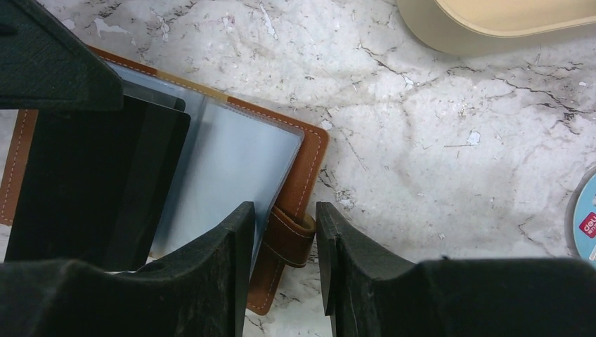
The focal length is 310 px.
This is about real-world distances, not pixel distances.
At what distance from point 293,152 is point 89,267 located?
0.359 ft

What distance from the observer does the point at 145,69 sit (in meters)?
0.161

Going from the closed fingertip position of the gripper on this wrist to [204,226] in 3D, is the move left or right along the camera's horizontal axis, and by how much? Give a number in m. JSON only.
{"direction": "left", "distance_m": 0.043}

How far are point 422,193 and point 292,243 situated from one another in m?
0.083

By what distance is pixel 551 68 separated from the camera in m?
0.163

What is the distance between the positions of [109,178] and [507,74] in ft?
0.671

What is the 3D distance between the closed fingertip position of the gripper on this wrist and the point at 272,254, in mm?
24

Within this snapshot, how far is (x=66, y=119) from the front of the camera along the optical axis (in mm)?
115

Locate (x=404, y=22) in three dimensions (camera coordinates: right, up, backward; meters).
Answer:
(0.055, 0.079, -0.161)

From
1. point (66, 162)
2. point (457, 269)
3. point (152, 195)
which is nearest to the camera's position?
point (457, 269)

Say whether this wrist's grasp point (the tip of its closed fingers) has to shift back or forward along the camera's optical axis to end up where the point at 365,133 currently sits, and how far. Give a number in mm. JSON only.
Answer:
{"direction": "forward", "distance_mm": 20}

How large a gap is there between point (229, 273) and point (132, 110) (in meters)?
0.082

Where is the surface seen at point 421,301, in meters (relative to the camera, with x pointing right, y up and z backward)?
(0.015, -0.016, -0.037)

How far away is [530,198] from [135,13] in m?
0.242

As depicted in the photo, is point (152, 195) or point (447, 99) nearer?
point (152, 195)

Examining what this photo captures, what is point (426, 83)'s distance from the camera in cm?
16.5

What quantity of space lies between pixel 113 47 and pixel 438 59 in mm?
177

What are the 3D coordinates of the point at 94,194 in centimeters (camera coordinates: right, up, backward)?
(-8.7, -1.0, -12.8)

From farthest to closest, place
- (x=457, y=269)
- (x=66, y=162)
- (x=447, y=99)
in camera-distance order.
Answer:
(x=447, y=99) > (x=66, y=162) > (x=457, y=269)

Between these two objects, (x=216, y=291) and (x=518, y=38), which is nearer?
(x=216, y=291)

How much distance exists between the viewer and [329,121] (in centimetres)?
16.8

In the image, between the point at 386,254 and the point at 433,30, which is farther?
the point at 433,30

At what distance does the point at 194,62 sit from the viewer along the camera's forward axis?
0.541 feet

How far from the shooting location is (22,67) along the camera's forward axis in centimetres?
9.6

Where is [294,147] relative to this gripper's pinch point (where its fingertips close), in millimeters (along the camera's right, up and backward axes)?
(4, 29, 7)

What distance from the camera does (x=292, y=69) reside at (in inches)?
6.49

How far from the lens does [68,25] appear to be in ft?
0.536
